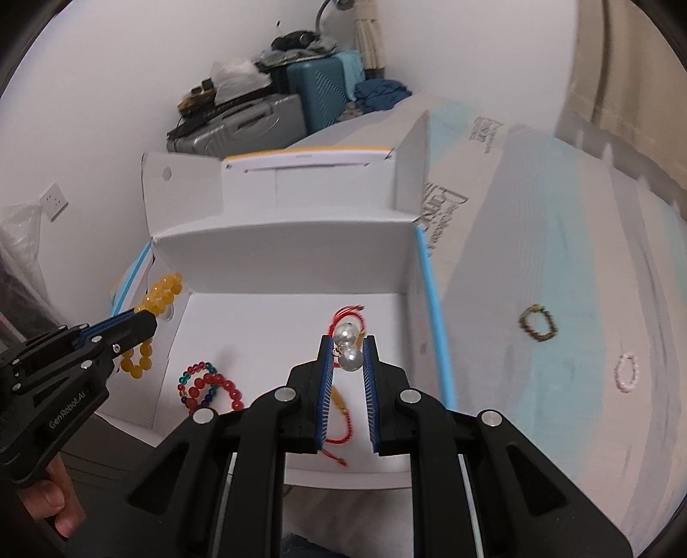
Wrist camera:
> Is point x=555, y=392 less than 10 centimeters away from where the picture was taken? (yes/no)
no
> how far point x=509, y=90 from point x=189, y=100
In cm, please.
117.8 centimeters
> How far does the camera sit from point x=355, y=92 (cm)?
90.6 centimeters
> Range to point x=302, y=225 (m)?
0.266 meters
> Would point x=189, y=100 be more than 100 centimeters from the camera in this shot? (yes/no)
no
